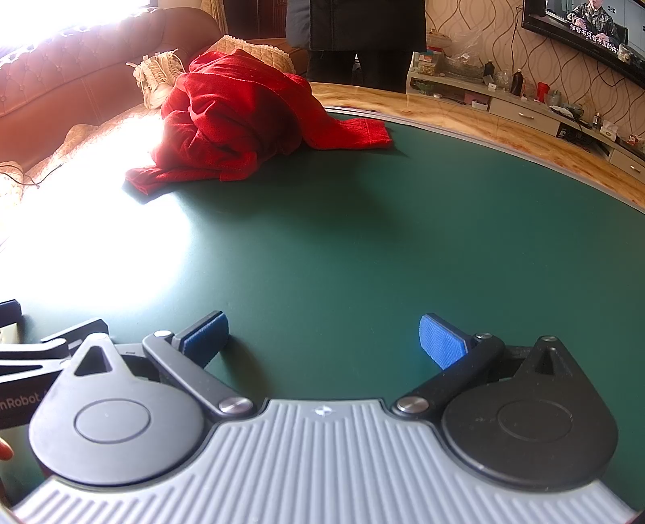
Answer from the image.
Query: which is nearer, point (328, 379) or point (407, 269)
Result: Point (328, 379)
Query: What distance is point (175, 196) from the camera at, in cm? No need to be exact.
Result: 23 centimeters
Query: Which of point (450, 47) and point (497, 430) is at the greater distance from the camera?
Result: Point (450, 47)
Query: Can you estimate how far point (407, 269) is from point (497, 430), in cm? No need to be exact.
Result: 13 centimeters
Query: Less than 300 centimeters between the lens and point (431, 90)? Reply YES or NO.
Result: YES
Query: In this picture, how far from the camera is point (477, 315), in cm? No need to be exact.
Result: 14 centimeters
